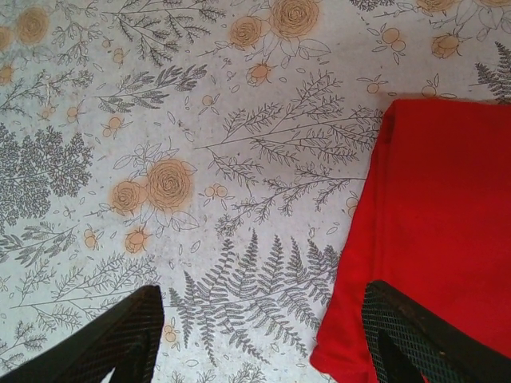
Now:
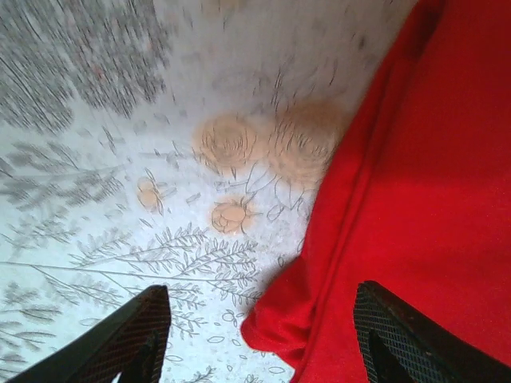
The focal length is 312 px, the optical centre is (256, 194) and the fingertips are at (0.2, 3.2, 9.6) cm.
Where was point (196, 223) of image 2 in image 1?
[117, 250]
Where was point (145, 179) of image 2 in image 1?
[88, 230]
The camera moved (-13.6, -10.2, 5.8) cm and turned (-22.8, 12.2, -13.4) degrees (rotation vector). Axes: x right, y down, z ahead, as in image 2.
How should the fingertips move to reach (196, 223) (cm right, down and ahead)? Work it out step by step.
Match in image 1: (117, 250)
Lens distortion: small
Corrected for the turn = (117, 250) rotated by (22.8, -12.2, 13.4) degrees = (26, 75)
Shift in x = 26 - 196 = -170 px
Pixels from centre = 26 - 256 = -230 px
Depth = (focal length × move right - pixels from centre × move ahead) / shift = (312 × (-13.6) - (-230) × 5.8) / (-170) = (-4243.2 - (-1334)) / (-170) = -2909.2 / (-170) = 17.1 cm
Right of the camera = (x - centre x) × depth / focal length = (196 - 256) × 17.1 / 312 = -3.3 cm
Down from the camera = (y - centre y) × depth / focal length = (223 - 194) × 17.1 / 312 = 1.6 cm
From the fingertips = (right, down, depth) - fingertips = (-3.3, 1.6, 17.1) - (0.2, 3.2, 9.6) = (-3.5, -1.6, 7.5) cm
Between the fingers? no
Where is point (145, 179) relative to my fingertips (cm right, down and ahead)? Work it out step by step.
Match in image 1: (88, 230)
Lens distortion: small
Corrected for the turn = (88, 230) rotated by (22.8, -12.2, 13.4) degrees = (-15, 39)
Shift in x = -15 - 145 = -160 px
Pixels from centre = -15 - 256 = -271 px
Depth = (focal length × move right - pixels from centre × move ahead) / shift = (312 × (-13.6) - (-271) × 5.8) / (-160) = (-4243.2 - (-1571.8)) / (-160) = -2671.4 / (-160) = 16.7 cm
Right of the camera = (x - centre x) × depth / focal length = (145 - 256) × 16.7 / 312 = -5.9 cm
Down from the camera = (y - centre y) × depth / focal length = (179 - 194) × 16.7 / 312 = -0.8 cm
From the fingertips = (right, down, depth) - fingertips = (-5.9, -0.8, 16.7) - (0.2, 3.2, 9.6) = (-6.1, -4.0, 7.1) cm
Between the fingers? no
